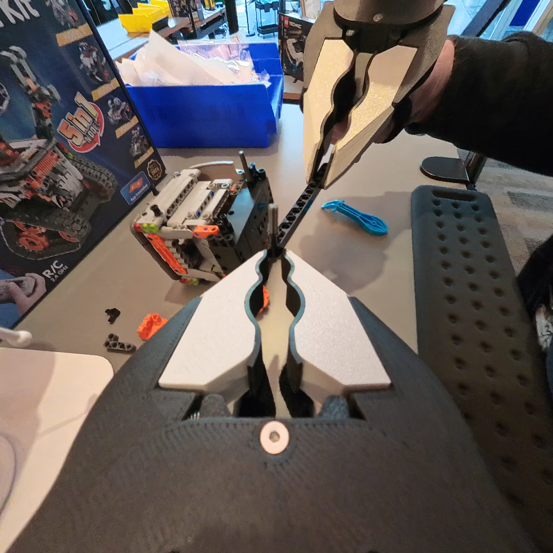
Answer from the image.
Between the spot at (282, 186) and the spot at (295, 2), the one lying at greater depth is the spot at (295, 2).
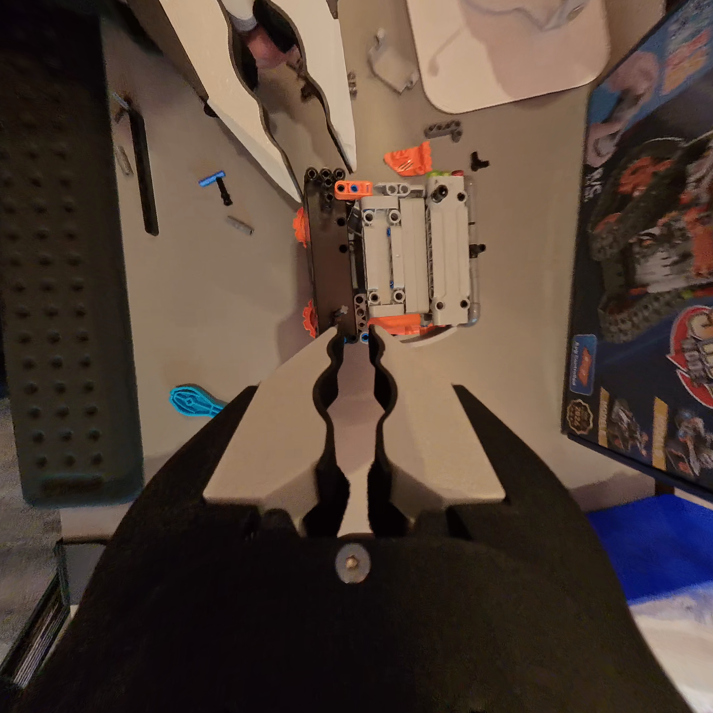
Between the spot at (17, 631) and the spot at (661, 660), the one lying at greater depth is the spot at (17, 631).
